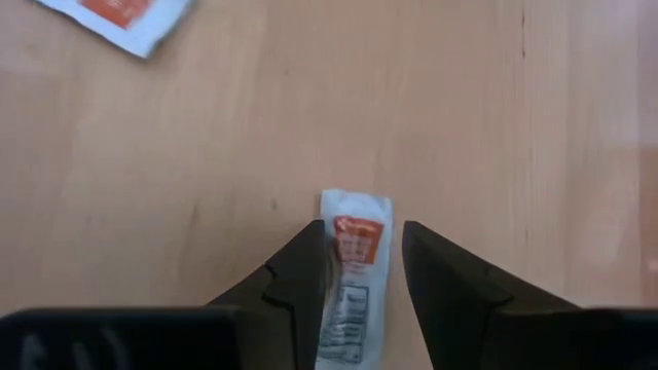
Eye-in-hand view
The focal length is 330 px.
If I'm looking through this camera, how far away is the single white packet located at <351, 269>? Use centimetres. 11.1 centimetres
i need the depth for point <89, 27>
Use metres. 0.099 metres
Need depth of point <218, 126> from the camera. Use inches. 4.2 inches
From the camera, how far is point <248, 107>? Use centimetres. 11.1 centimetres
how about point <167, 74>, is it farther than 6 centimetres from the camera yes
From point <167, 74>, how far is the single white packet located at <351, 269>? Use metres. 0.086 metres
